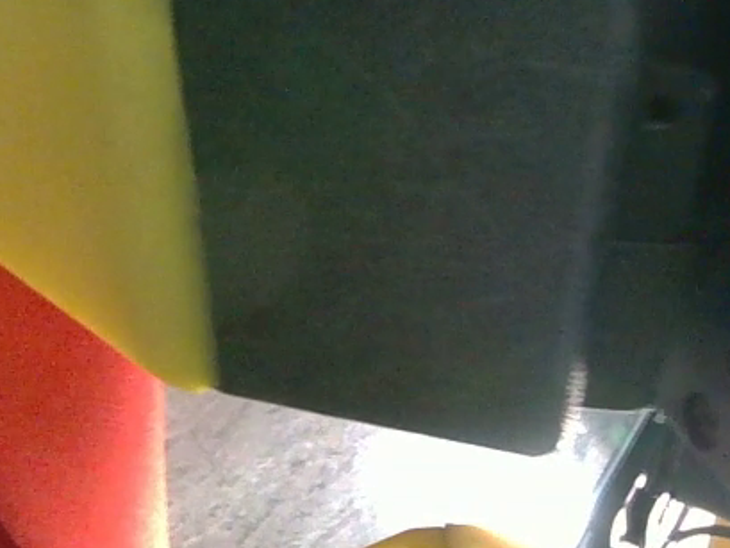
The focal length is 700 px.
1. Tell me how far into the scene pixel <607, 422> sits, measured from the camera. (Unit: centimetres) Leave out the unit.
30.7
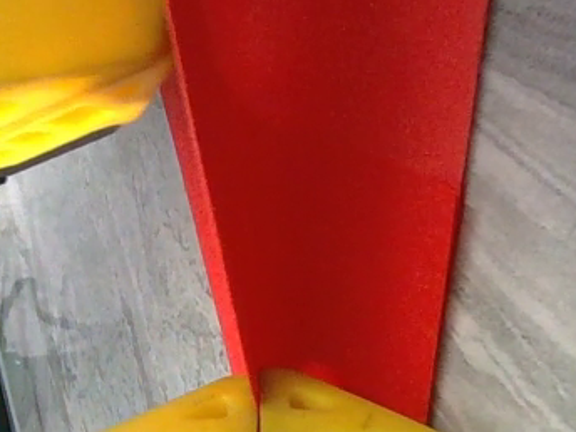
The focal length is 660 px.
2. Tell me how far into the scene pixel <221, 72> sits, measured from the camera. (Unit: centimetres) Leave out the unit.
9.3
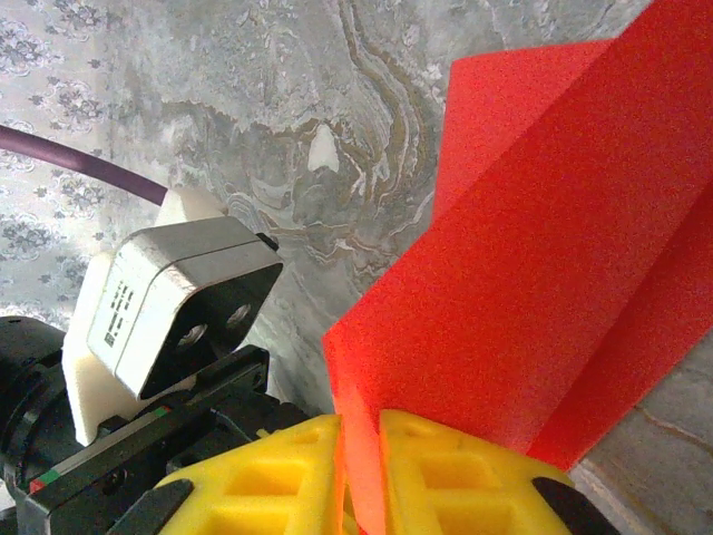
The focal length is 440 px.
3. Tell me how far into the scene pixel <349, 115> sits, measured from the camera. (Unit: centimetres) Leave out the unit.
15.0
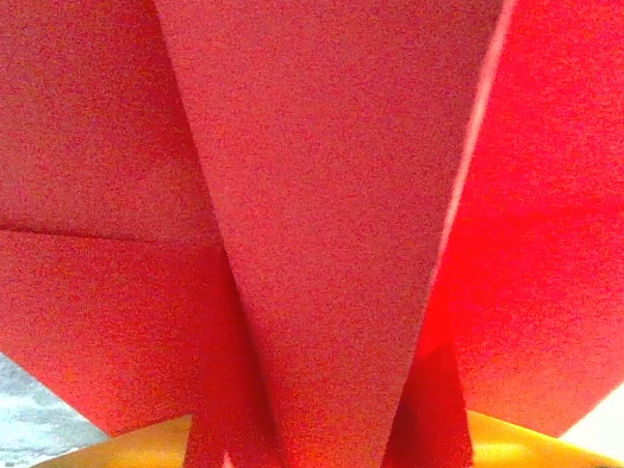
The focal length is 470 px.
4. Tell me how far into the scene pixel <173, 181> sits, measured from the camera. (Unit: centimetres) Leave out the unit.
7.1
